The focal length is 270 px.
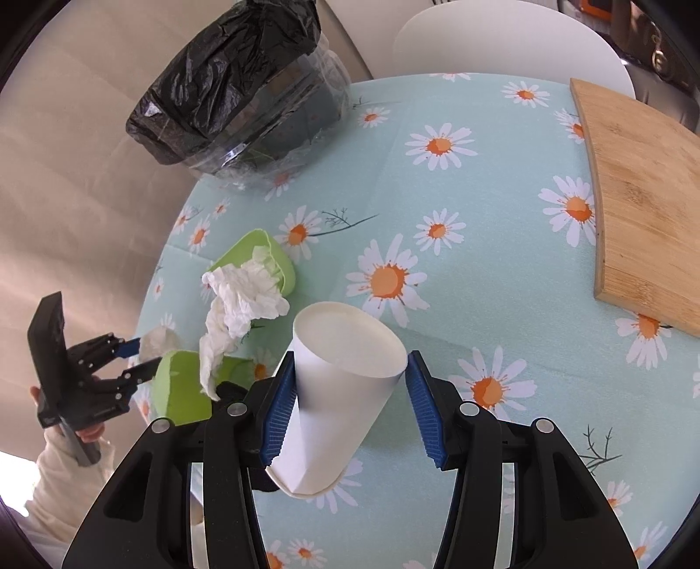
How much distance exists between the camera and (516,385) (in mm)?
132

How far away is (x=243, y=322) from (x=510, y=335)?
0.534 feet

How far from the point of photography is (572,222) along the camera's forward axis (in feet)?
0.46

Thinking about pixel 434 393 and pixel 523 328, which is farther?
pixel 523 328

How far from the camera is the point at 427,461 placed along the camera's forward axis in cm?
14.1

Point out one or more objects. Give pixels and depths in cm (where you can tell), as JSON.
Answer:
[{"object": "white paper cup", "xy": [346, 377], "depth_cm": 9.0}, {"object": "wooden cutting board", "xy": [648, 206]}]

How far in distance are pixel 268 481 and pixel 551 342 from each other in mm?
219

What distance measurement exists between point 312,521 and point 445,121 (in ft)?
1.24

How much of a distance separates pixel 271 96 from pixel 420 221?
0.17m

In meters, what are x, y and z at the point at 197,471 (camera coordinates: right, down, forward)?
(-0.173, 0.205, 0.219)

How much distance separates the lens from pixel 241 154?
0.726ft

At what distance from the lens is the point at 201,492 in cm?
20.9

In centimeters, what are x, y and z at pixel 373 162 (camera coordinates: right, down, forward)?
(2.3, -12.2, 23.6)

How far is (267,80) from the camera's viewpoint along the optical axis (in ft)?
0.52

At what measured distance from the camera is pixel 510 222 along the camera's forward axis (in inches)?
6.39

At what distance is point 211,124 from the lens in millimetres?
169

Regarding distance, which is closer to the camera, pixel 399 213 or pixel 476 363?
pixel 476 363

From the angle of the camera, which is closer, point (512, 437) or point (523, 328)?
point (512, 437)
